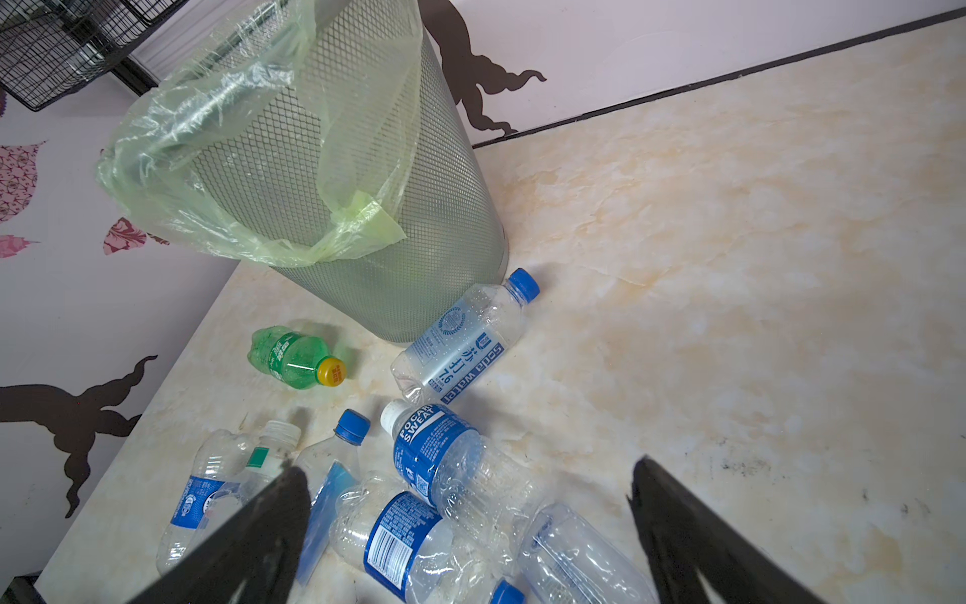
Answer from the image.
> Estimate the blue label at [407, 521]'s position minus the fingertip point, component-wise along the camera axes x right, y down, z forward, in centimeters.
-4.5, 11.5, 16.0
